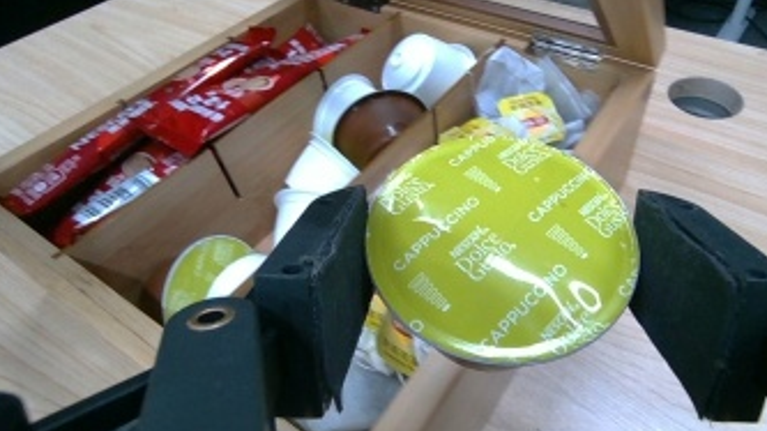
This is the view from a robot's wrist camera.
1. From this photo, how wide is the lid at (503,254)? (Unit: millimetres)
47 mm
